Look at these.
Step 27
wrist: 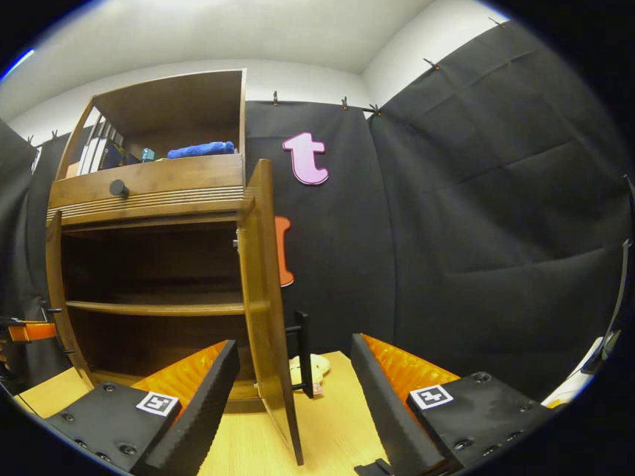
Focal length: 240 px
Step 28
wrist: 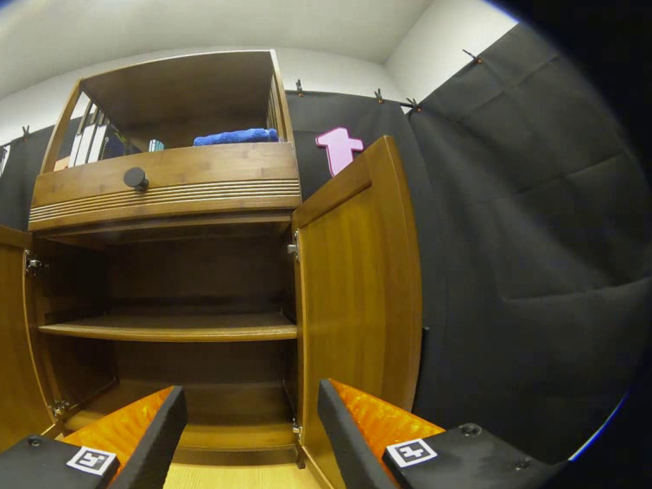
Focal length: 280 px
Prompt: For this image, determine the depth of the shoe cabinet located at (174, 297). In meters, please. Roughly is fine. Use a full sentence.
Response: The depth of the shoe cabinet located at (174, 297) is 0.72 m.

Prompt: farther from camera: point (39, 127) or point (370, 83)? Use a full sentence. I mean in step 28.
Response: Seen from the camera, of point (39, 127) and point (370, 83) the further one is point (370, 83).

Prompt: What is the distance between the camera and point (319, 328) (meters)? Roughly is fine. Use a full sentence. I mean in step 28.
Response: Seen from the camera, point (319, 328) lies at a depth of 0.39 m.

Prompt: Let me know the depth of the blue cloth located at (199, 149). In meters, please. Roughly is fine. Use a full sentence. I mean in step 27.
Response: The image puts the blue cloth located at (199, 149) at a depth of 0.49 m.

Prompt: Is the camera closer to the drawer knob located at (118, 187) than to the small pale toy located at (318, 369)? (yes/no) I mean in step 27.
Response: Yes

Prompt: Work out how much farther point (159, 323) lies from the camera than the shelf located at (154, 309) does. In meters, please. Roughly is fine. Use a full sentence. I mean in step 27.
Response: Relative to the shelf located at (154, 309), point (159, 323) is further back by 0.25 m.

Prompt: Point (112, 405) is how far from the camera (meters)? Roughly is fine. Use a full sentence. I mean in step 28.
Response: From the lens, point (112, 405) is about 0.44 m away.

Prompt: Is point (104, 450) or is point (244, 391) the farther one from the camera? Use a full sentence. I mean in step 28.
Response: Of point (104, 450) and point (244, 391), the one sitting further away is point (244, 391).

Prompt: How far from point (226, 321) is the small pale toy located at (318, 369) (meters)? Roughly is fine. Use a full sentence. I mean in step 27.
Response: The distance of the small pale toy located at (318, 369) from point (226, 321) is about 0.38 m.

